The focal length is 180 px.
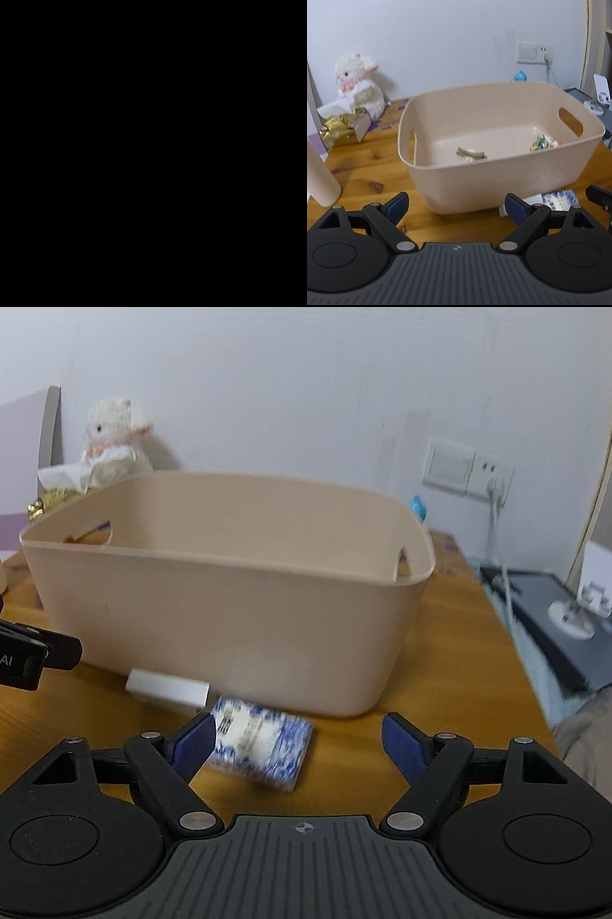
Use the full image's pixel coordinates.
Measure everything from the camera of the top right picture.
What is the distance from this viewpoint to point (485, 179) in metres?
0.185

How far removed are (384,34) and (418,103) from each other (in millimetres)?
358

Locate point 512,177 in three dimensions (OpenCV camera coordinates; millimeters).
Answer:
(59, 28, 190)

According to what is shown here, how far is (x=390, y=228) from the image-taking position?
0.231ft

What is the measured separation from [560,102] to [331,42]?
70.3cm

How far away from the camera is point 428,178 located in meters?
0.177

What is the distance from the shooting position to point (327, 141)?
15.54 inches

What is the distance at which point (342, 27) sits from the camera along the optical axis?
0.365 meters

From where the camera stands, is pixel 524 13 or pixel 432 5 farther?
pixel 524 13

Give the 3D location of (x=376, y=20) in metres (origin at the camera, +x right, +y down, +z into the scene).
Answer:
(-0.265, -0.423, 0.389)

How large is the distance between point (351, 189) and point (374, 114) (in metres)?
0.268

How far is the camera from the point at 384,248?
55mm

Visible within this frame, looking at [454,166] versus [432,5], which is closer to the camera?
[454,166]

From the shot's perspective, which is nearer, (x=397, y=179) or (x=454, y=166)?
(x=454, y=166)

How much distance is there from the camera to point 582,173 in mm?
278

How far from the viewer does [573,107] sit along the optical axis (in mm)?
266

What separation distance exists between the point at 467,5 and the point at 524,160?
21.45 inches
